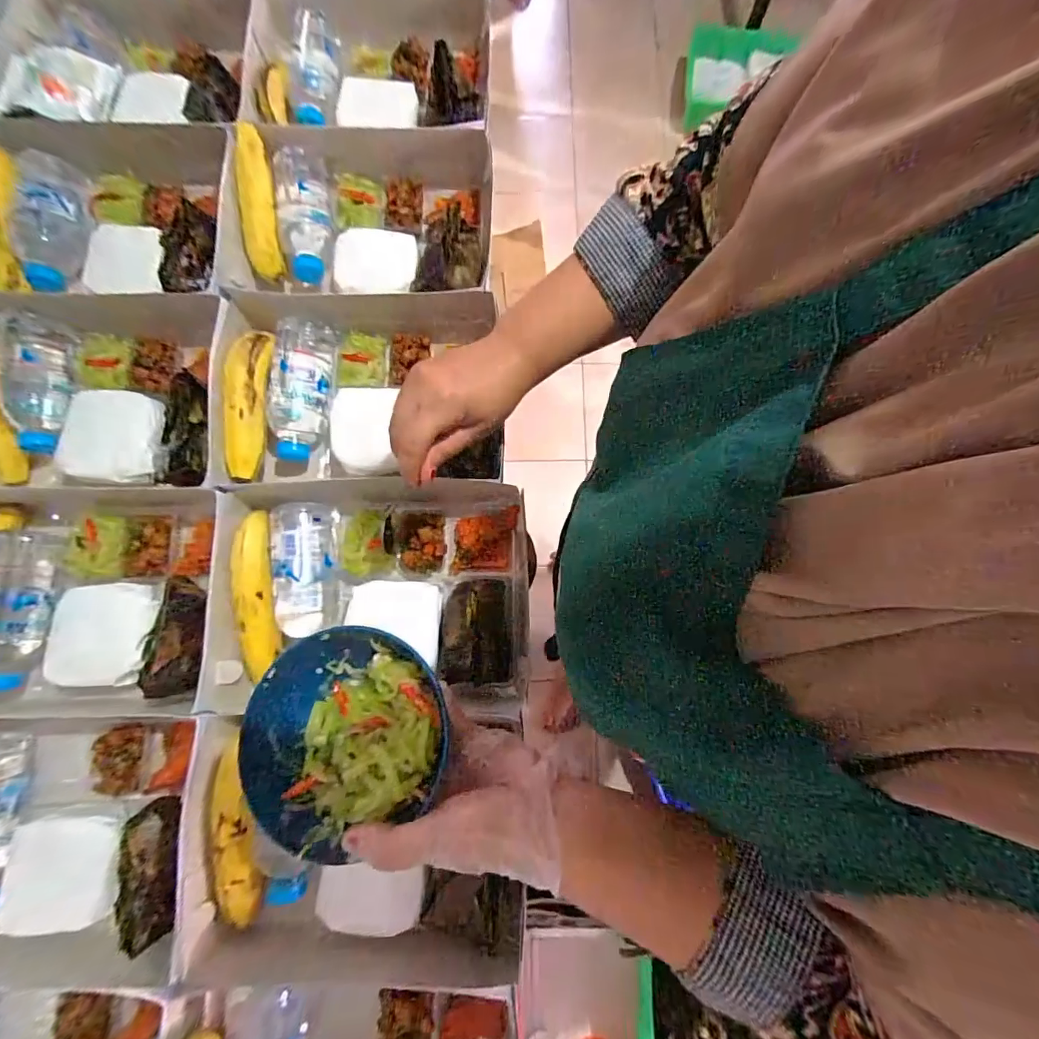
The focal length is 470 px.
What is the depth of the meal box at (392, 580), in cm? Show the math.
Endpoints: (208, 597), (528, 597)
Physical size ≈ 31.5 cm
Size in the image = 528 - 208 = 320 px
Depth = focal length · physical size / size in the image = 470 · 31.5 / 320 = 46.3 cm
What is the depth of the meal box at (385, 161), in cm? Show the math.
Endpoints: (252, 127), (489, 214)
Physical size ≈ 28.5 cm
Size in the image = √((489 - 252)² + (214 - 127)²) = 252 px
Depth = focal length · physical size / size in the image = 470 · 28.5 / 252 = 53.2 cm
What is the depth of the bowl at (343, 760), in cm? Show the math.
Endpoints: (343, 626), (343, 865)
Physical size ≈ 16.5 cm
Size in the image = 865 - 626 = 239 px
Depth = focal length · physical size / size in the image = 470 · 16.5 / 239 = 32.4 cm
